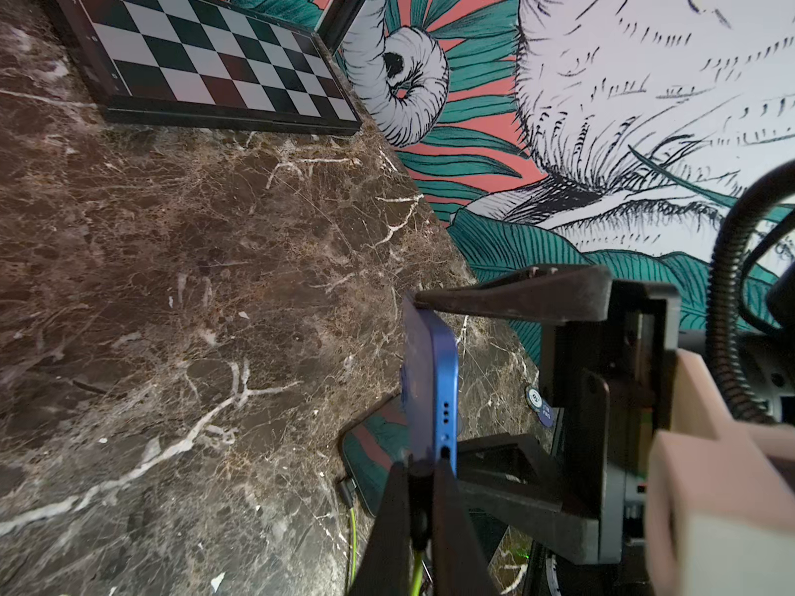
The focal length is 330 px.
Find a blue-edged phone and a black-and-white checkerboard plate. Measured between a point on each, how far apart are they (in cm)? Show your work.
Blue-edged phone: pixel (431, 361), depth ≈ 10.1 cm
Black-and-white checkerboard plate: pixel (186, 63), depth ≈ 30.5 cm
Difference across the image ≈ 30.5 cm
Depth difference = 30.5 - 10.1 = 20.4 cm
Distance = sqrt(difference across the image^2 + depth difference^2) = sqrt(30.5^2 + 20.4^2) = 36.7 cm
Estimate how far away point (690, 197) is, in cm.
45.1
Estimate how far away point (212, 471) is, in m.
0.221
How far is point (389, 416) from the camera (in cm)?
32.7
